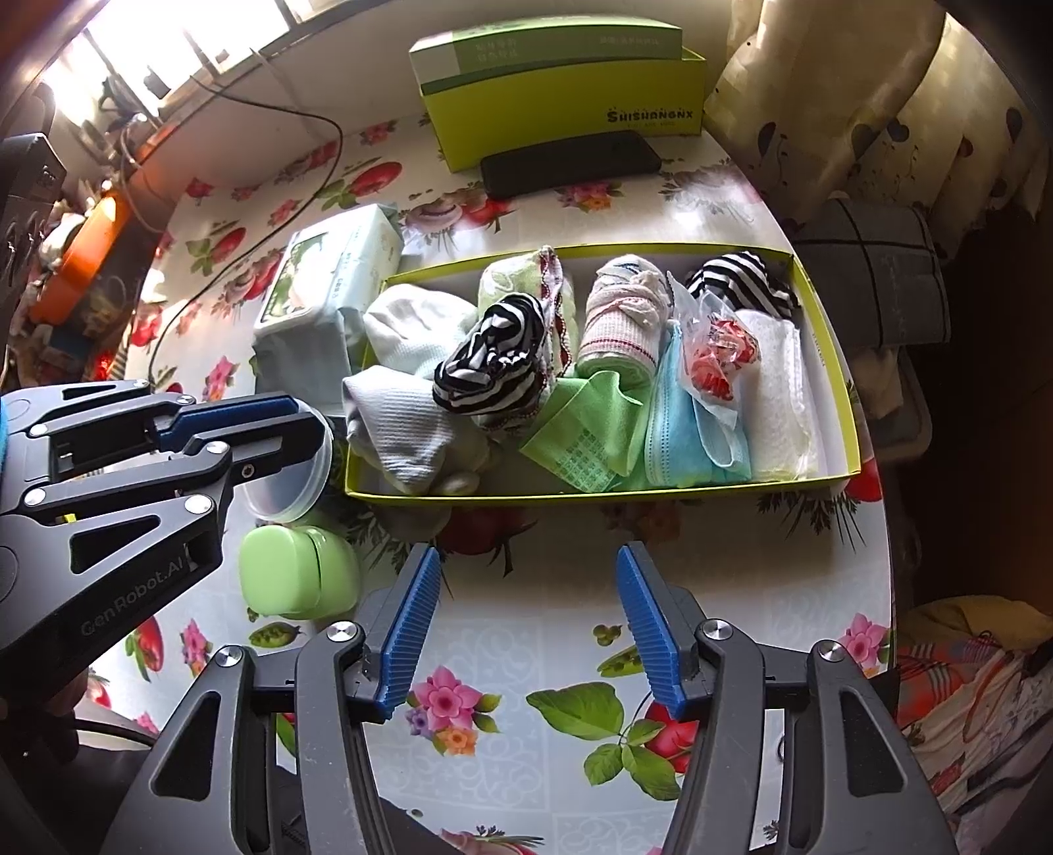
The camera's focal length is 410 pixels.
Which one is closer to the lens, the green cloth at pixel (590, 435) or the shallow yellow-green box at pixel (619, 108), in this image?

The green cloth.

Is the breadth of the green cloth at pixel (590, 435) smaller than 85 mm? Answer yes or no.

yes

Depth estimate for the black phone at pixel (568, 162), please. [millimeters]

Approximately 301 mm.

